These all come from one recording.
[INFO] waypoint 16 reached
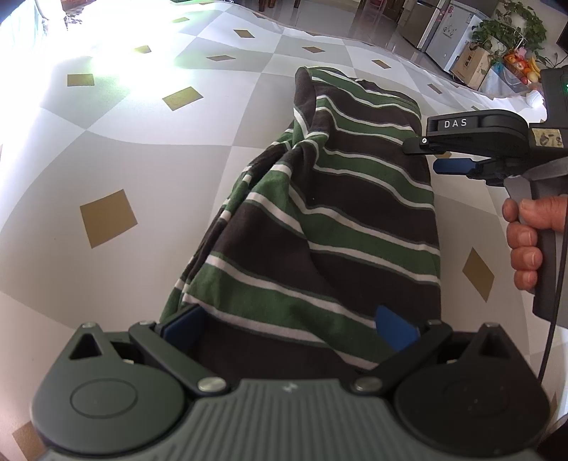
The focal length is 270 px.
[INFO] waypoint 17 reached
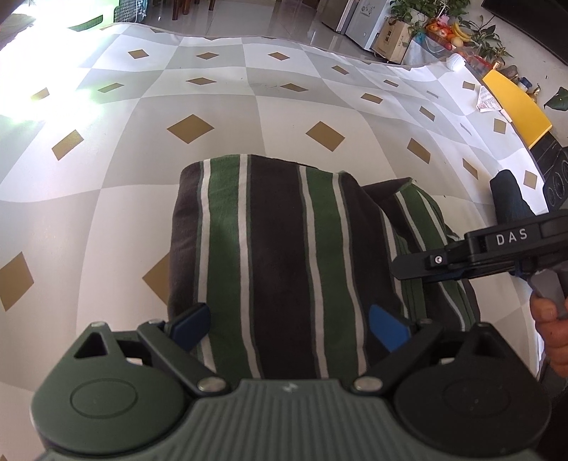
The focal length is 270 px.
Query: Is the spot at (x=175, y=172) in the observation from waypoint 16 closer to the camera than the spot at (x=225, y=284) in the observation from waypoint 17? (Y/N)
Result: N
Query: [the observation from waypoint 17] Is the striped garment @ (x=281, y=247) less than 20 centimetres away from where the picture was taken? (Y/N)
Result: Y
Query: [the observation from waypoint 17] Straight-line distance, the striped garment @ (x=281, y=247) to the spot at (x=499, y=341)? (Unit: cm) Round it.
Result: approx. 13 centimetres
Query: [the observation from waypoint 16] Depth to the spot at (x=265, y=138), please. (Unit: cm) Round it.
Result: approx. 24 centimetres
